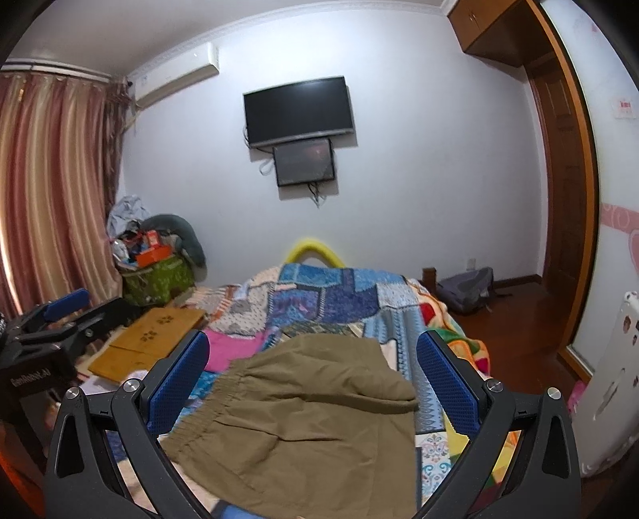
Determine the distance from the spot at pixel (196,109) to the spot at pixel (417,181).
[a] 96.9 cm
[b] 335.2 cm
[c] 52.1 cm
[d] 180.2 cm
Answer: [d]
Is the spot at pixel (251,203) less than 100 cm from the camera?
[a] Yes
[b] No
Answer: [b]
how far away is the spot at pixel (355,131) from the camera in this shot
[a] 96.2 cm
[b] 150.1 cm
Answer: [b]
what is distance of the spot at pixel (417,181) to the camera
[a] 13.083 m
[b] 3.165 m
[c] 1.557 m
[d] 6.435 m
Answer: [c]
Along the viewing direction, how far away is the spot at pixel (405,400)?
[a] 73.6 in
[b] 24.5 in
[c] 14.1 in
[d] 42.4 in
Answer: [c]
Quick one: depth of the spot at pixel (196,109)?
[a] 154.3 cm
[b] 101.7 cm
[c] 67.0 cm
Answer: [a]
